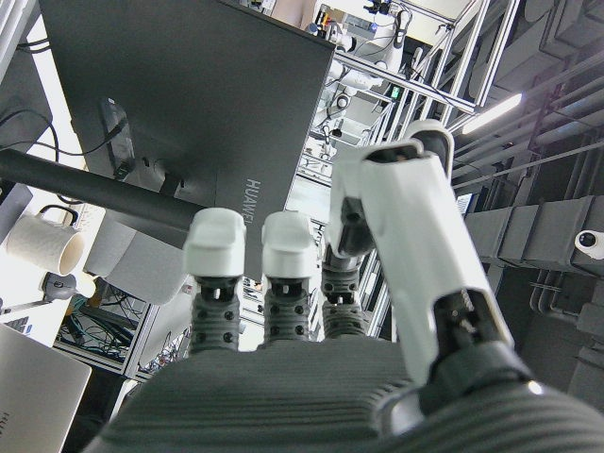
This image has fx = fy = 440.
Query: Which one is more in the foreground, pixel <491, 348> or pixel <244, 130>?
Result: pixel <491, 348>
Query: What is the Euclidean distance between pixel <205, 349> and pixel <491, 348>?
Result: ~0.106 m
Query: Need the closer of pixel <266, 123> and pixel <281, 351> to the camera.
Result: pixel <281, 351>
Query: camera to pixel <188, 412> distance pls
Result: ~0.093 m
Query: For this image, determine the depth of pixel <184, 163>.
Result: ~0.588 m
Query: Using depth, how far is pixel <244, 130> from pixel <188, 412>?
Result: ~0.444 m
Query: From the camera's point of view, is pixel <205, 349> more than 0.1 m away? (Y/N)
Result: Y
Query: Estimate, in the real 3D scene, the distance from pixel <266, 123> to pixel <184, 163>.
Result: ~0.156 m
